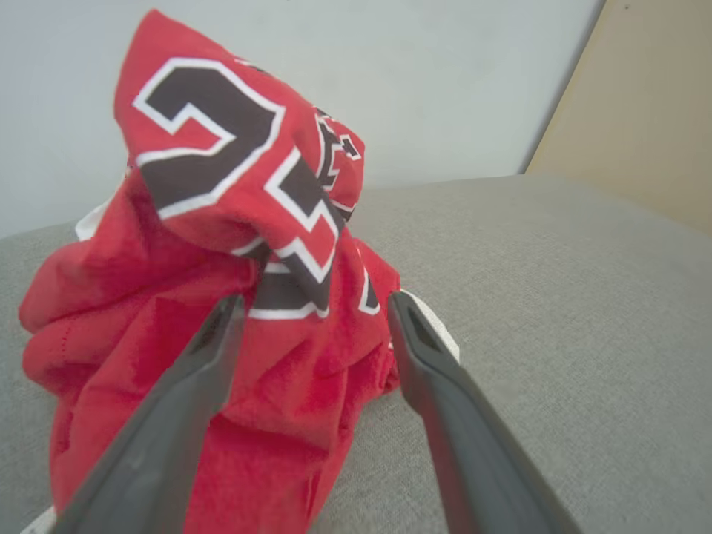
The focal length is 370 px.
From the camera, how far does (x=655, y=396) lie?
0.219 m

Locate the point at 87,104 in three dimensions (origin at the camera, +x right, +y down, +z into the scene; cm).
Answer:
(-26.1, -15.9, 33.8)

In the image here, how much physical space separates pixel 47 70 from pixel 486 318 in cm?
42.7

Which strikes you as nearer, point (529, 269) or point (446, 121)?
point (529, 269)

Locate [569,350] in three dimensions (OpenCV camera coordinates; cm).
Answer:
(14.0, 5.5, 24.2)

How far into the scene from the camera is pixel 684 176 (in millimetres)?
661

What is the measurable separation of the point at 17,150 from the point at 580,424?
0.498m

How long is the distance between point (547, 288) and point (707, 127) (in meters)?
0.586

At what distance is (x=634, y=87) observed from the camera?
2.248 feet

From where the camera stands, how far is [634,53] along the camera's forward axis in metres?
0.677

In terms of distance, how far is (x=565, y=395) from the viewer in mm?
208

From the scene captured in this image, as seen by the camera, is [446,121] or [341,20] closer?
[341,20]

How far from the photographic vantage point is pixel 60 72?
314 mm

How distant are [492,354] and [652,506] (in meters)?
0.102

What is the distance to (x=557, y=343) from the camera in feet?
0.808

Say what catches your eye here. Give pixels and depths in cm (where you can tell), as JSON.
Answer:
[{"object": "jersey", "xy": [105, 312]}, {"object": "seat", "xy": [558, 312], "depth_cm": 27.6}]

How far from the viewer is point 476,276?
0.989ft
